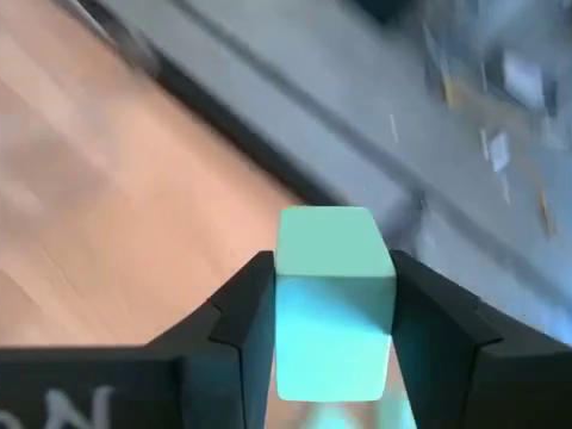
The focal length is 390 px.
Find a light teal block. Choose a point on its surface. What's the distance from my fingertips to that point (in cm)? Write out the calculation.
Where the fingertips would meet: at (322, 276), depth ≈ 10.9 cm
Light teal block: at (336, 297), depth ≈ 9.4 cm
Forward = object depth − fingertip depth = 9.4 − 10.9 = -1.5 cm
Right of the fingertips ≈ 0.2 cm
Down from the fingertips ≈ 0.2 cm
Total distance = √(forward² + right² + down²) = √((-1.5)² + 0.2² + 0.2²) = 1.5 cm
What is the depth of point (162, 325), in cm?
24.8
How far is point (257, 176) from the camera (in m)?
0.35
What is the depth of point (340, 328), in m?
0.10
